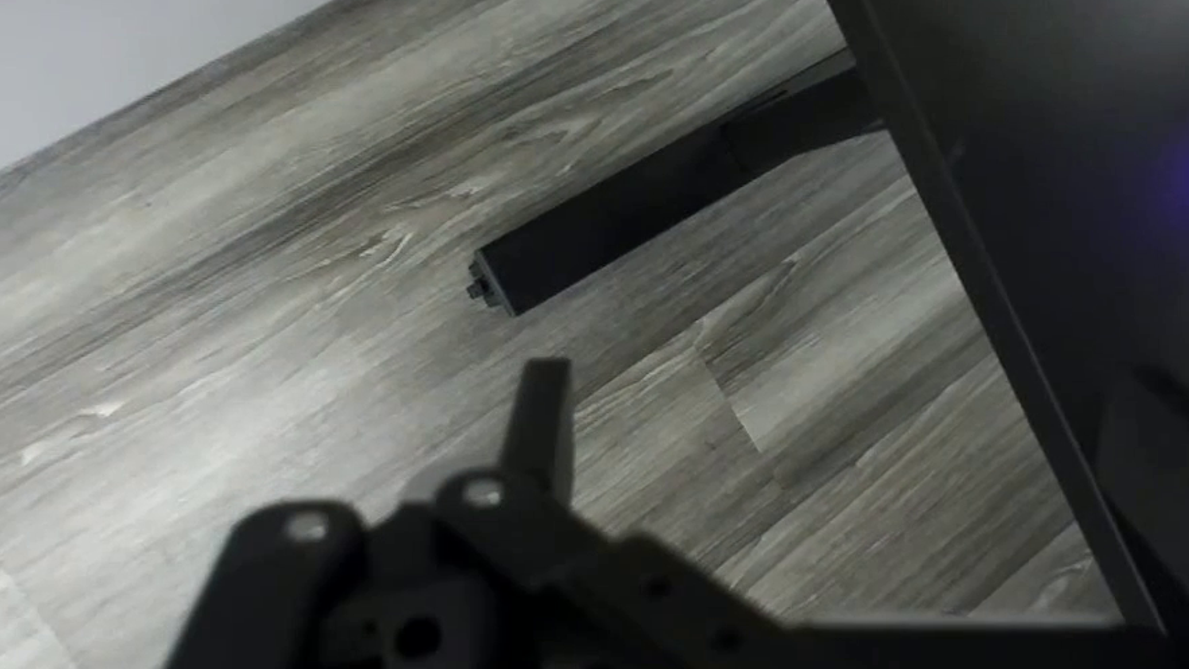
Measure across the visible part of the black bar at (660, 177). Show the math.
Physical size ≈ 7.1 cm
Endpoints: (649, 155), (683, 220)
Apparent size = √((683 − 649)² + (220 − 155)²) = 73 px
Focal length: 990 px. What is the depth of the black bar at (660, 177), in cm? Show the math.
Depth = focal length × physical size / apparent size = 990 × 7.1 / 73 = 96.3 cm
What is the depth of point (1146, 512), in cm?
14.6
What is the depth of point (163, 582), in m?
0.867
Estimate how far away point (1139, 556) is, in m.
0.269
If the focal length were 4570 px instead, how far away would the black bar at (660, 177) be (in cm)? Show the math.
Depth = focal length × physical size / apparent size = 4570 × 7.1 / 73 = 444.5 cm
